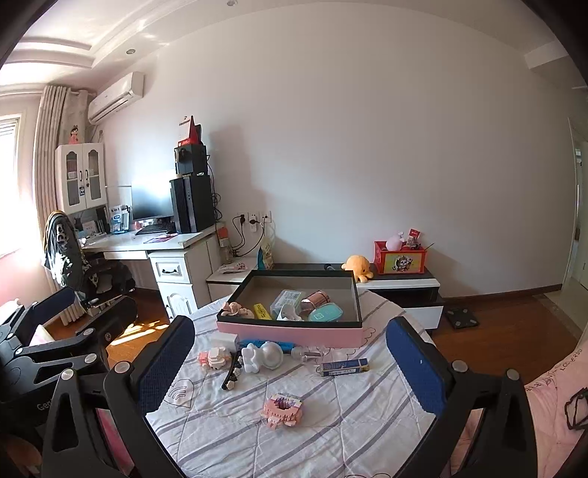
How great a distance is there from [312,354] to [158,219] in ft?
5.902

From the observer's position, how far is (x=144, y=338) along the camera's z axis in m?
1.362

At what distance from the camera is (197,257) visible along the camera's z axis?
1.312 metres

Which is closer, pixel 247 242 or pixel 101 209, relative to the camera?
pixel 247 242

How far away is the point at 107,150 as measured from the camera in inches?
67.25

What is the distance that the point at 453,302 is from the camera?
1.524 metres

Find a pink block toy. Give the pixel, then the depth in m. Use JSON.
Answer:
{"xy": [284, 408], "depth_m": 0.250}

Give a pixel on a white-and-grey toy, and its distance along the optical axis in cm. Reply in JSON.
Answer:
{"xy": [261, 356], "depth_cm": 33.6}

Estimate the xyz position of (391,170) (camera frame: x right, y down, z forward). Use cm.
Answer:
(66.3, -47.5, 141.6)

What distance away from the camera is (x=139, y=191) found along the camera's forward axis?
61.17 inches

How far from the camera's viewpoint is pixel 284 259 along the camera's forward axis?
1.677m

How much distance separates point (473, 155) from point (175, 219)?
2.206 meters

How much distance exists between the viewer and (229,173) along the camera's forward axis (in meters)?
1.585

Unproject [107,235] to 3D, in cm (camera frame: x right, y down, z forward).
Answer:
(-181.8, -6.7, 170.2)

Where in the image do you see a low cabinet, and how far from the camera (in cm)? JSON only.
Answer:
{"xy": [401, 285], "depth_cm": 121.7}

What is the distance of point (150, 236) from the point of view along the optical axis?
1.445m

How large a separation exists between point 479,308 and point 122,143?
362.8 centimetres

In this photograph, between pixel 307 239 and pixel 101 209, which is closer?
pixel 307 239

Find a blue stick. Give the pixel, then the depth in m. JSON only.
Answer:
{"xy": [345, 367], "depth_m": 0.319}

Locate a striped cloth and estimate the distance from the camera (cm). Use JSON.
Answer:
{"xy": [330, 427], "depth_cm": 22.2}

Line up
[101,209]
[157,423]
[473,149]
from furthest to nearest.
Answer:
[101,209] → [473,149] → [157,423]

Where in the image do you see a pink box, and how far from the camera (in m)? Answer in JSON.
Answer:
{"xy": [293, 334], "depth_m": 0.391}

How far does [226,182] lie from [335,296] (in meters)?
1.322
